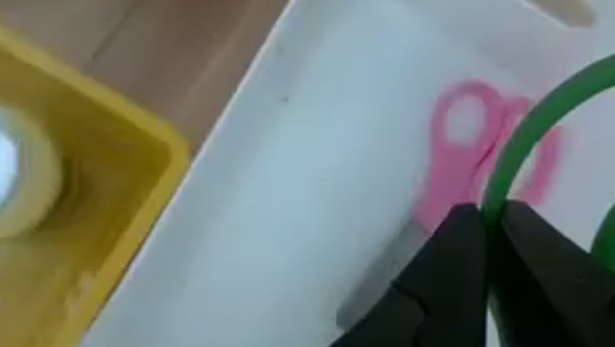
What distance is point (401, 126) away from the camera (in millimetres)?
257

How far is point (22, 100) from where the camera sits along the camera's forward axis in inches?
8.56

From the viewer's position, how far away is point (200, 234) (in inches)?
9.43

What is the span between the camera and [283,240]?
0.245 metres

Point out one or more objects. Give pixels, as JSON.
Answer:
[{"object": "blades", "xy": [379, 278]}]

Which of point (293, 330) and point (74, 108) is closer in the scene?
point (74, 108)

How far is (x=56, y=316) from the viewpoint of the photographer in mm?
228

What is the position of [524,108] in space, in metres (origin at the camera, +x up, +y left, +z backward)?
(0.027, -0.093, -0.264)

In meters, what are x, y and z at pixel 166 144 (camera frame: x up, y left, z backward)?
(0.008, 0.037, -0.187)

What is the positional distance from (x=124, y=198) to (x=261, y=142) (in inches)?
1.96

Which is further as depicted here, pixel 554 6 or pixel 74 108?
pixel 554 6

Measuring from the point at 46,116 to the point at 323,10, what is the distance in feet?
0.341

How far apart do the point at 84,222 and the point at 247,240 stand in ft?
0.175

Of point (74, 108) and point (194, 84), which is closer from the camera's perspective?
point (74, 108)

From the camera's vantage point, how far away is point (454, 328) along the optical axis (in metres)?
0.064

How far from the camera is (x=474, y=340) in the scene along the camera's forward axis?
0.202ft

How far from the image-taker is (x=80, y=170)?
0.234m

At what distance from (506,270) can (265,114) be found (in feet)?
0.562
